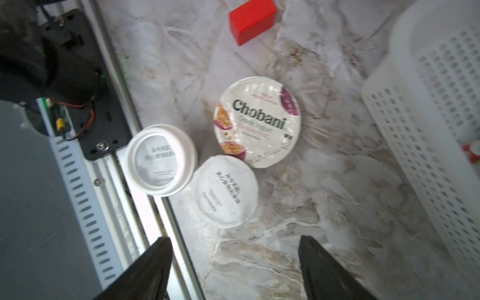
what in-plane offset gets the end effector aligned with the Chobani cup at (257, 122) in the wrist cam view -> right by 23 mm, up by 28 mm
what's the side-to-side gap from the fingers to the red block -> right by 19 mm
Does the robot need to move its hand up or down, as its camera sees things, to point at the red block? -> up
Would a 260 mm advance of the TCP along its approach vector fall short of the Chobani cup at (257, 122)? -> no
